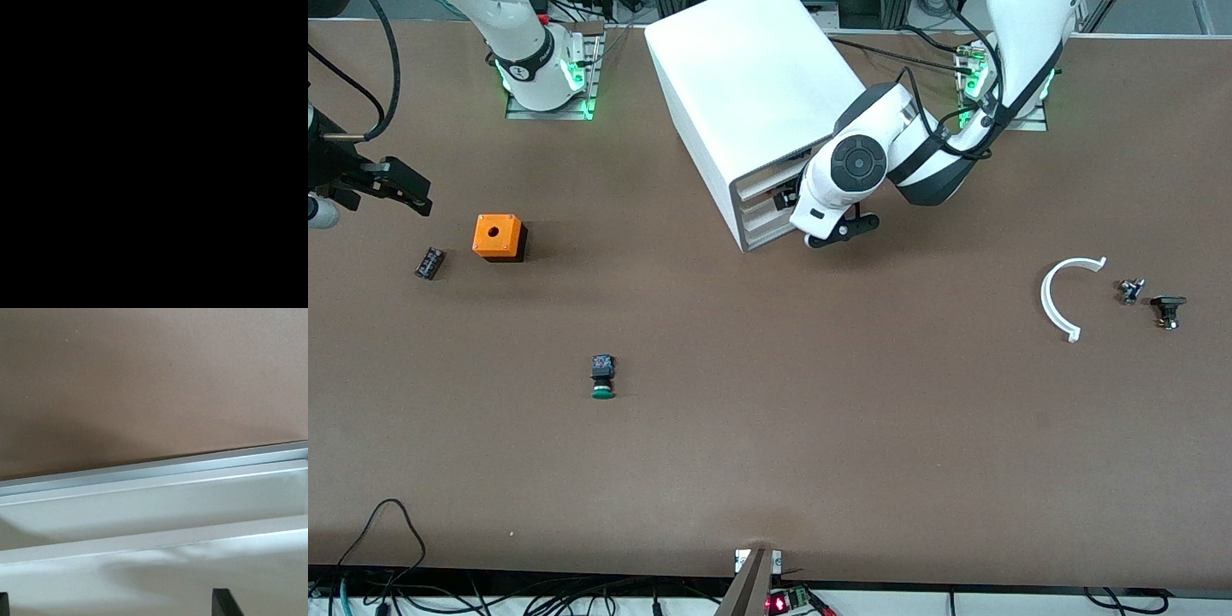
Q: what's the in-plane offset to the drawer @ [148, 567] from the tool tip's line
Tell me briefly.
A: Approximately 1.9 cm right and 0.5 cm up.
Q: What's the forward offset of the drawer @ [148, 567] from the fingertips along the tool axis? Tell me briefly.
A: Roughly 2.5 cm ahead of the tips.
